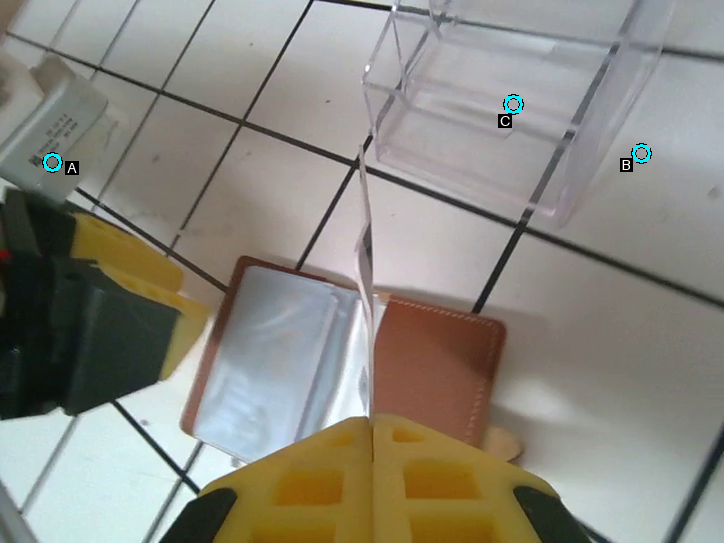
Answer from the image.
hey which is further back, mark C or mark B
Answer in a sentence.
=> Mark C is deeper.
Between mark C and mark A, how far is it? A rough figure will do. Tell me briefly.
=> About 0.20 meters, straight-line.
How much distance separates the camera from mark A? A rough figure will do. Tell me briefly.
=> Maybe 0.15 meters.
